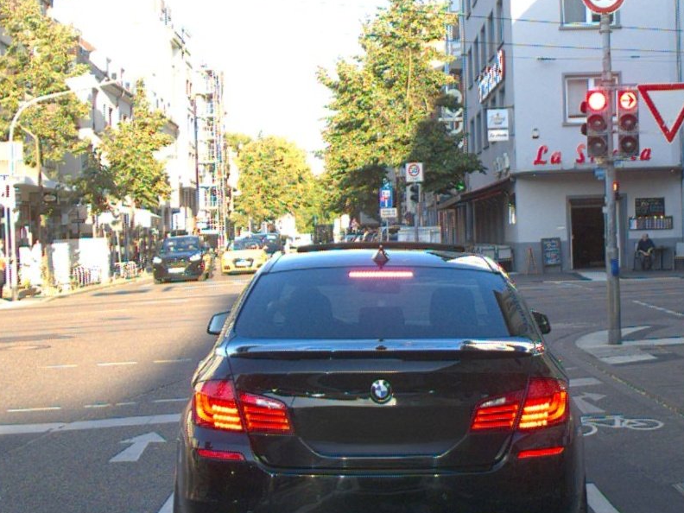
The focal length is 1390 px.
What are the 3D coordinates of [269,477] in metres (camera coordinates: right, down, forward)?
(-0.28, 0.83, 5.58)

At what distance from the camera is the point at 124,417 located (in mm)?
12466

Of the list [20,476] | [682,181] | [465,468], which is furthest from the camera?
[682,181]

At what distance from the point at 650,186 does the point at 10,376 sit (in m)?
33.8

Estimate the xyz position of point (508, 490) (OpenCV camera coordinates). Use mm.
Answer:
(673, 904, 5629)

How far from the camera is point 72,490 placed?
8834 millimetres

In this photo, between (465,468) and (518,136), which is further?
(518,136)

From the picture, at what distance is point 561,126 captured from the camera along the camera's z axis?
4659cm

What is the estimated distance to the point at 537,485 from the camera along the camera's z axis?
5.55 meters

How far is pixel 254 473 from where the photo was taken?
5550 millimetres

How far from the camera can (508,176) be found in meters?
49.3

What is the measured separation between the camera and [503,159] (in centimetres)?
4958

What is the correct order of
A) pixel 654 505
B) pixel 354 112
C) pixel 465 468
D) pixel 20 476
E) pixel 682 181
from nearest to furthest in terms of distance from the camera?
1. pixel 465 468
2. pixel 654 505
3. pixel 20 476
4. pixel 682 181
5. pixel 354 112

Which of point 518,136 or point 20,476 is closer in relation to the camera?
point 20,476

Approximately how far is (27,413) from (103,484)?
3.90 m

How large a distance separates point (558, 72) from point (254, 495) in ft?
139

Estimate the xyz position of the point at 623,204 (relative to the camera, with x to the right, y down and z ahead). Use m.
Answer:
(9.50, -1.67, 46.55)

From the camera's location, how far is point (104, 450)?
10.4 metres

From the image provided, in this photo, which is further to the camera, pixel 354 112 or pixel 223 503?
pixel 354 112

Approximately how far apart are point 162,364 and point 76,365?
1029mm

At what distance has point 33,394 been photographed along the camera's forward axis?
46.5 feet

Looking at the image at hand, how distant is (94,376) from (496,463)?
1086 centimetres

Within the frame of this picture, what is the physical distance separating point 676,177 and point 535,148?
16.0 feet
